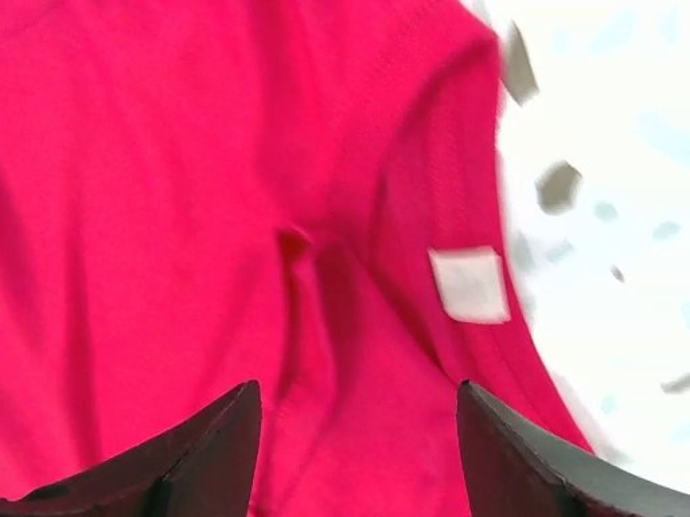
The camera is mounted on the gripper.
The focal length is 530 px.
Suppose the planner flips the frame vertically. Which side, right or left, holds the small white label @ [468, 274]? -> right
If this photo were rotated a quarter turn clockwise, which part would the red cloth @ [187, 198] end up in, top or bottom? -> top
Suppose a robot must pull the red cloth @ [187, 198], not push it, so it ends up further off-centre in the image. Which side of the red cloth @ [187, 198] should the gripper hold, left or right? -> left
